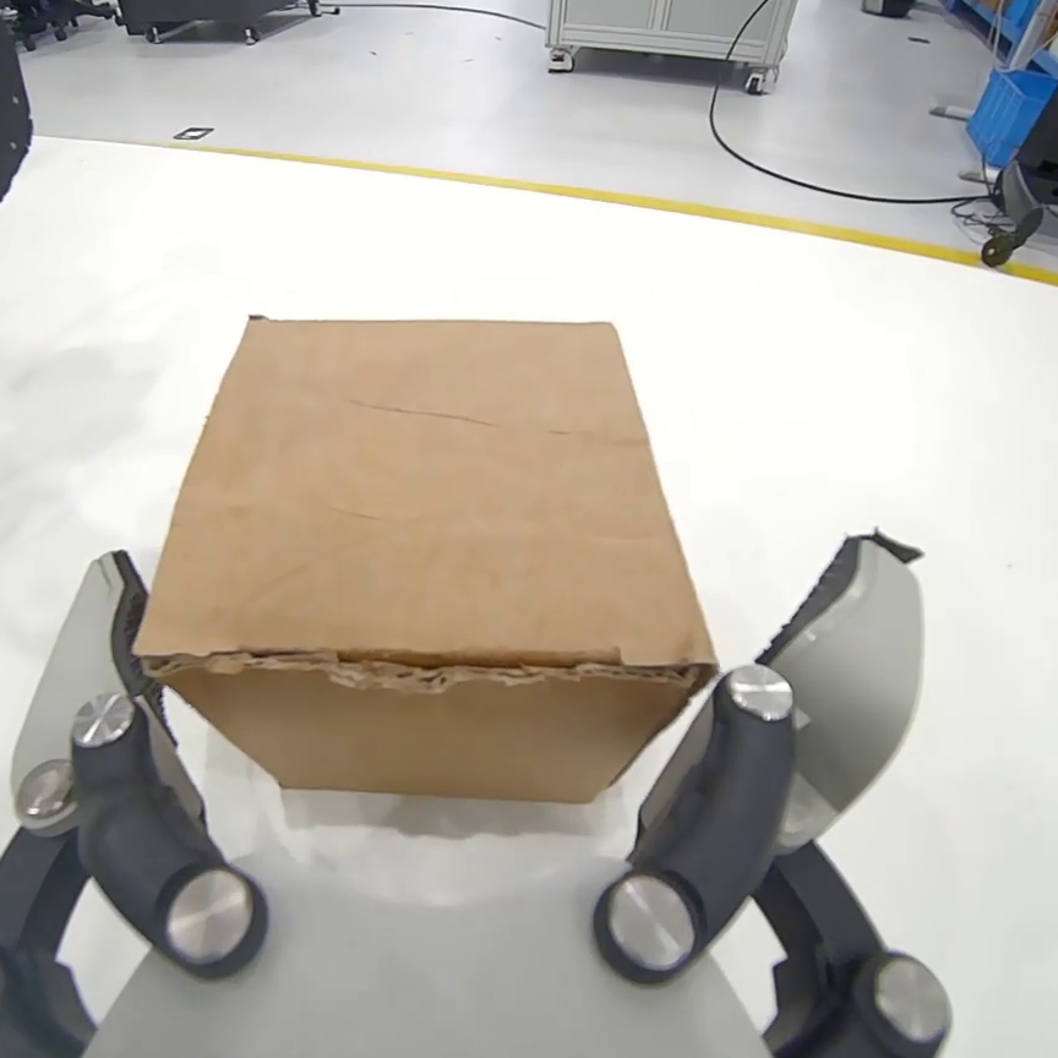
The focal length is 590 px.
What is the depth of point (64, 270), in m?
0.301
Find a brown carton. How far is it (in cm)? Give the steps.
Location: (423, 578)
Endpoints: (163, 556), (685, 564)
Apparent size = √((685 - 163)² + (564 - 556)²) = 522 px
Actual size ≈ 7.9 cm
Distance = focal length × actual size / apparent size = 590 × 7.9 / 522 = 8.9 cm
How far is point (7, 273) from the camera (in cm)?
30.2
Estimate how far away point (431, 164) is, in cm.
187.4
